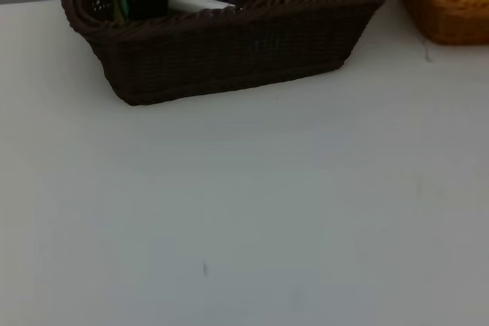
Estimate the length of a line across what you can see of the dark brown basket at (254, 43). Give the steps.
Actual size: about 24.7 cm
Opposite edges: (94, 52), (350, 52)
Size in the image = 350 - 94 = 256 px
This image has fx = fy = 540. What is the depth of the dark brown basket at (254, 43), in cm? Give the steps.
Distance = focal length * actual size / size in the image = 540 * 24.7 / 256 = 52.1 cm
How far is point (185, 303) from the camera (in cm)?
40.4
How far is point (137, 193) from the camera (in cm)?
46.7
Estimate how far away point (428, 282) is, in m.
0.414
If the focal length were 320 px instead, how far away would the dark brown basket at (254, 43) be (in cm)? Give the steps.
Distance = focal length * actual size / size in the image = 320 * 24.7 / 256 = 30.9 cm
